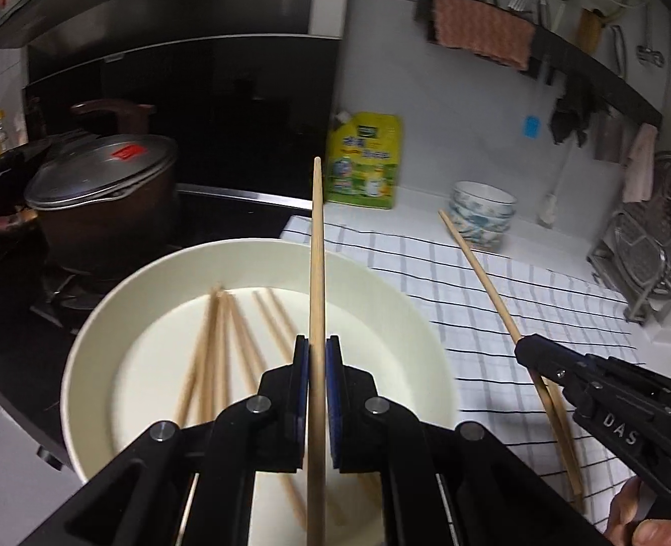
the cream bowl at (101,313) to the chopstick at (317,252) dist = 19 centimeters.
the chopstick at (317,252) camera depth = 16 centimeters.
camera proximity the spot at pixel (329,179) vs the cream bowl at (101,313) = The cream bowl at (101,313).
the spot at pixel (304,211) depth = 53 centimeters.
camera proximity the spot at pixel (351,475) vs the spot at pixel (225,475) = The spot at pixel (225,475).
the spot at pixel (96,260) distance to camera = 24 centimeters.
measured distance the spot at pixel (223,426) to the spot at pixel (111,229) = 26 centimeters.
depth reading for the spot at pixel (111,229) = 23 centimeters.
